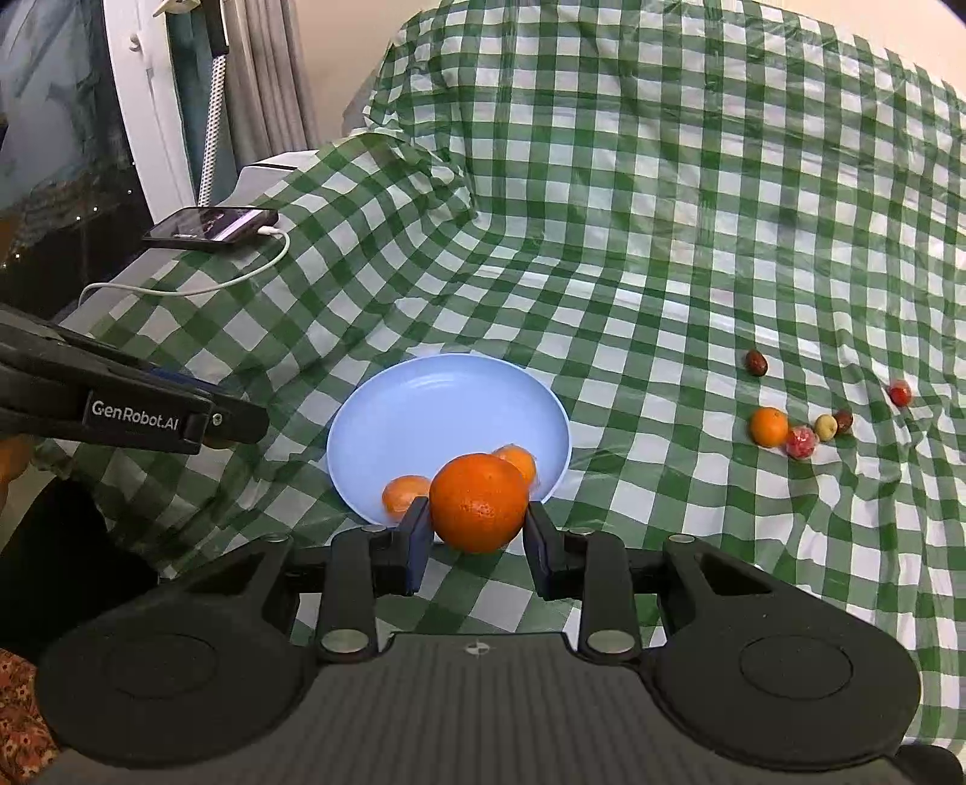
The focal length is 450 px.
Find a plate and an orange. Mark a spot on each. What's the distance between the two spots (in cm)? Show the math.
Plate: at (424, 412), depth ~ 41.2 cm
Orange: at (477, 494), depth ~ 13.6 cm
Difference in the image plane ~ 5.3 cm
Depth difference = 41.2 - 13.6 = 27.6 cm
Total distance = sqrt(difference in the image plane**2 + depth difference**2) = sqrt(5.3**2 + 27.6**2) = 28.1 cm
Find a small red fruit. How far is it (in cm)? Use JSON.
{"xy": [800, 445], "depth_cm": 34.0}
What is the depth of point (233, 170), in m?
0.76
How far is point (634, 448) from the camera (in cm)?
37.7
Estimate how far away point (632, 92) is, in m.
0.49
